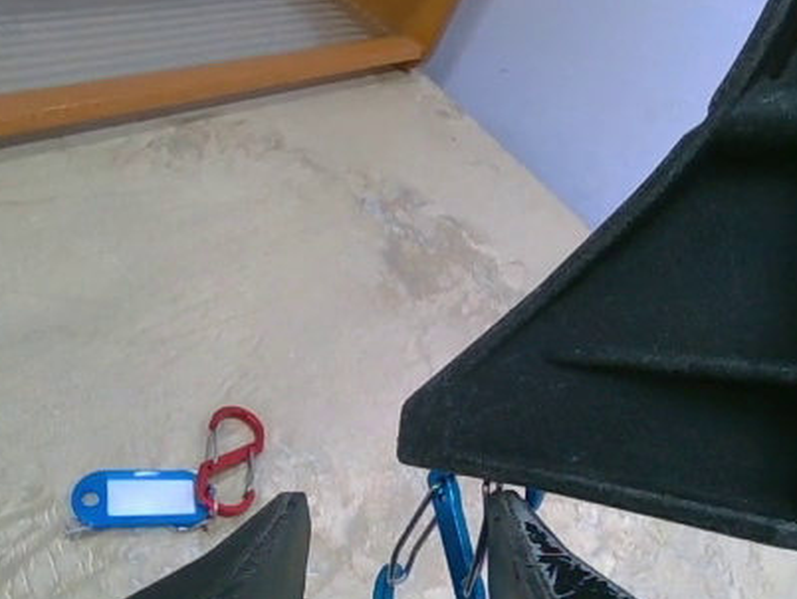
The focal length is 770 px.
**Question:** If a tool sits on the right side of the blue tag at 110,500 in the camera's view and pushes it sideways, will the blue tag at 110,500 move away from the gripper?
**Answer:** yes

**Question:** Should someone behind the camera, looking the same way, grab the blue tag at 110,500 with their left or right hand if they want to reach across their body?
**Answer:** right

